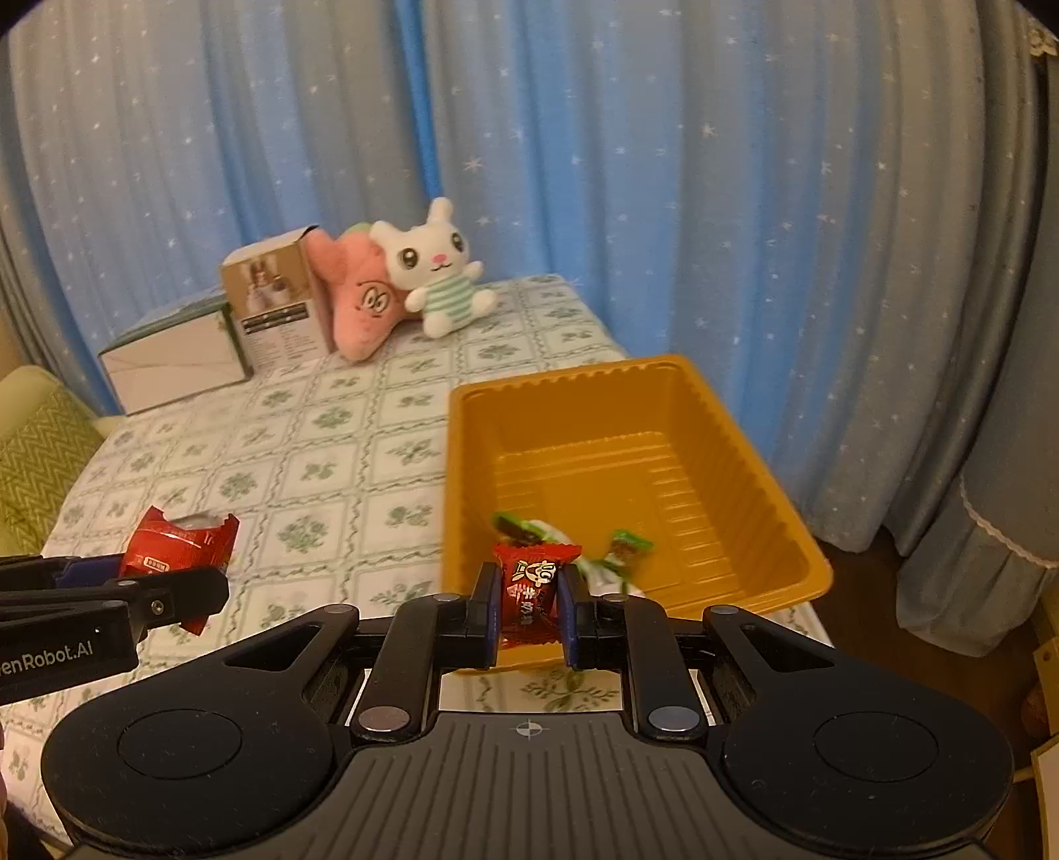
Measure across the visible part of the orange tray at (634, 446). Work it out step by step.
Actual size ≈ 22.5 cm
Opposite edges: (446, 477), (782, 490)
Size in the image = √((782 − 446)² + (490 − 477)²) = 336 px
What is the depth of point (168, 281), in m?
0.901
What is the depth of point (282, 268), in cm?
59.8
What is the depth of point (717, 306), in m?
0.861
